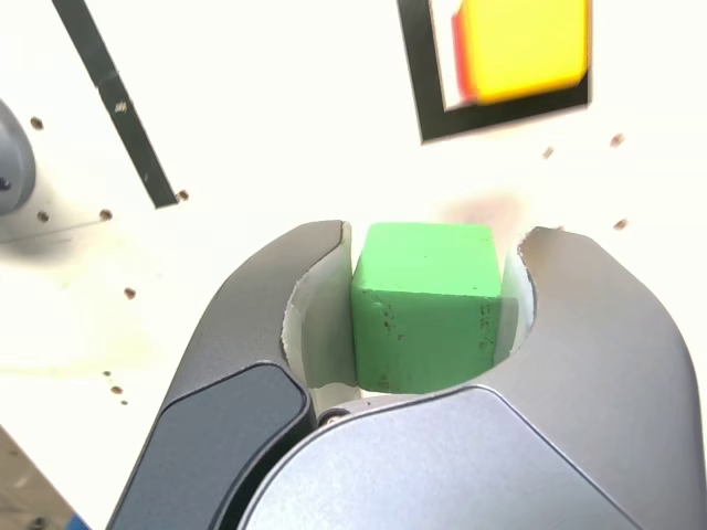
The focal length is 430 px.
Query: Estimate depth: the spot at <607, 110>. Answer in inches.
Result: 9.6 inches
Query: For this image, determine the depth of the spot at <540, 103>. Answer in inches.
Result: 9.7 inches
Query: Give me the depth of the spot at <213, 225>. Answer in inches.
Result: 12.1 inches
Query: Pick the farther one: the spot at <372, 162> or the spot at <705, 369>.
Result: the spot at <705, 369>
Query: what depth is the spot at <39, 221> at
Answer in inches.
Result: 12.6 inches
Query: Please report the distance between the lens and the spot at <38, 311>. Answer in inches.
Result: 14.3 inches
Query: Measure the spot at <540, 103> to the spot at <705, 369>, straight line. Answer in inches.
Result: 9.5 inches
